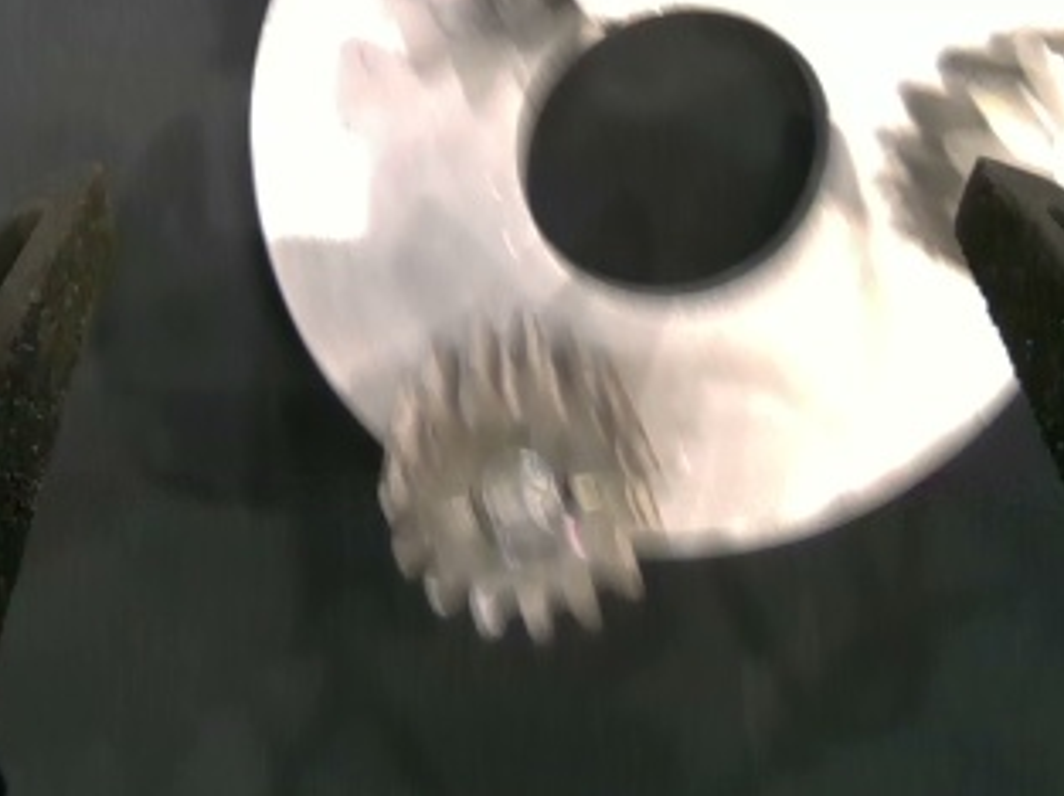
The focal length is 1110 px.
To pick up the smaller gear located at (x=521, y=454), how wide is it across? I'd put it at 4.5 cm.
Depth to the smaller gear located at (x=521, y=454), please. Roughly 17.5 cm from the viewpoint.
